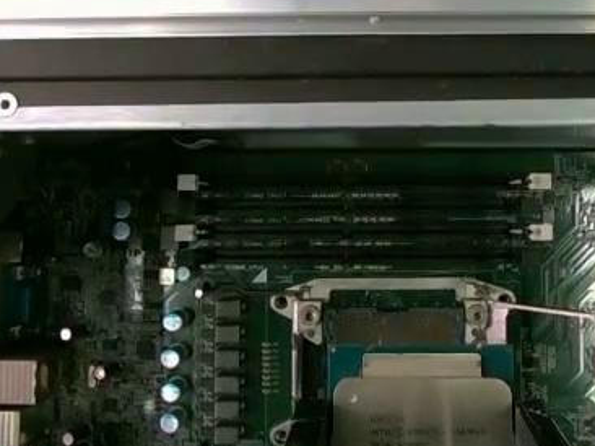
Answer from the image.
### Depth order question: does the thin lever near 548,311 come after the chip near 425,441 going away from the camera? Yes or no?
Yes

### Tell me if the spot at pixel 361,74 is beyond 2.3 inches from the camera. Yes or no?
Yes

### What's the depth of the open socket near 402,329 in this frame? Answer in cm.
27.1 centimetres

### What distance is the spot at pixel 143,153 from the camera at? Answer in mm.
287 millimetres

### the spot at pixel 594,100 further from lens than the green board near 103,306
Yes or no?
No

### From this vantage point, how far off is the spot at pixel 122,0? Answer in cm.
31.1 centimetres

